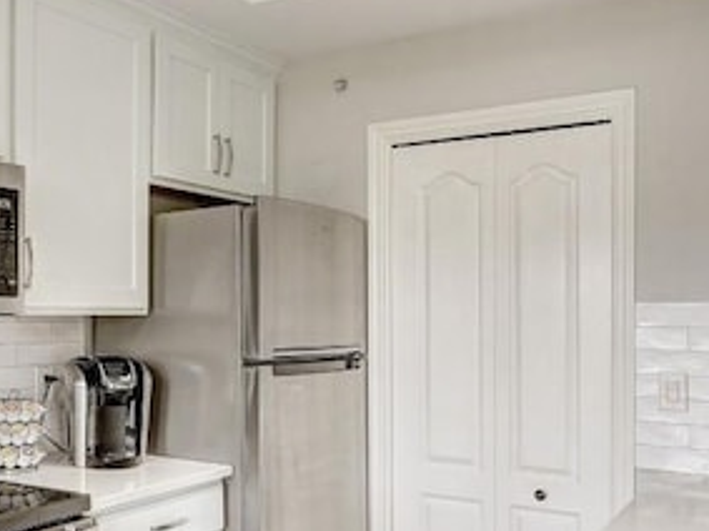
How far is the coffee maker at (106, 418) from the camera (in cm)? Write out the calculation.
Opposite edges: (109, 354), (109, 468)
Real size ≈ 34.4 cm
Size in the image = 468 - 354 = 114 px
Focal length ≈ 870 px
Depth = focal length · real size / size in the image = 870 · 34.4 / 114 = 262.5 cm
